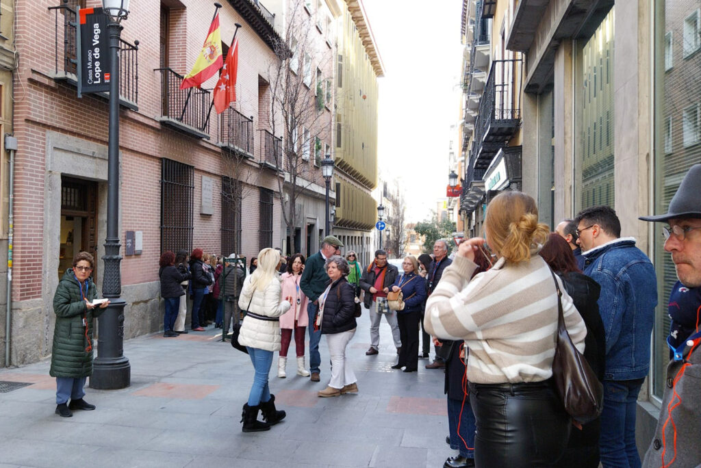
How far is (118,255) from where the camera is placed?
7707mm

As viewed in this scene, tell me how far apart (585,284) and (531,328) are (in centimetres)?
77

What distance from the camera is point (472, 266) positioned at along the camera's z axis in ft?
9.11

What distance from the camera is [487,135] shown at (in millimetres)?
14148

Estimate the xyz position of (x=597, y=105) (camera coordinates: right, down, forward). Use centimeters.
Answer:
(322, -168, 755)

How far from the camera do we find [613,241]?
3838 millimetres

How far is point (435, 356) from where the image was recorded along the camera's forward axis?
9.85 meters

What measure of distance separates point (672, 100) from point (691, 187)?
3581mm

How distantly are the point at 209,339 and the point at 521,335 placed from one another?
10487 mm

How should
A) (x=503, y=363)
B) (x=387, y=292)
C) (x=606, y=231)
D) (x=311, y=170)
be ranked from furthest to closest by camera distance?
(x=311, y=170) > (x=387, y=292) > (x=606, y=231) > (x=503, y=363)

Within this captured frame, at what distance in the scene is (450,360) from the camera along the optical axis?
15.4 ft

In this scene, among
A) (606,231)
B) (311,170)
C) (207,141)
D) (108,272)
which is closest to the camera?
(606,231)

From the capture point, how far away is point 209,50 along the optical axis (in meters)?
13.0

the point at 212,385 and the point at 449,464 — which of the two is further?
the point at 212,385

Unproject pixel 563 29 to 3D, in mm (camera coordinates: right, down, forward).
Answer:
(3085, -2966, 8422)

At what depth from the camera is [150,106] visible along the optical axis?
12.9m

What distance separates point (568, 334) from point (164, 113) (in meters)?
12.8

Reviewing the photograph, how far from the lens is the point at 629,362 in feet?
12.1

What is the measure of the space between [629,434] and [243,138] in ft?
51.9

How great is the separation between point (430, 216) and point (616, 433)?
6565 centimetres

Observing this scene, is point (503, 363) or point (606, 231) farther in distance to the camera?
point (606, 231)

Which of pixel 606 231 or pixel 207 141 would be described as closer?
pixel 606 231

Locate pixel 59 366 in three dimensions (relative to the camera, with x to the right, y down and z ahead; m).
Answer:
(-3.04, 1.38, 6.05)
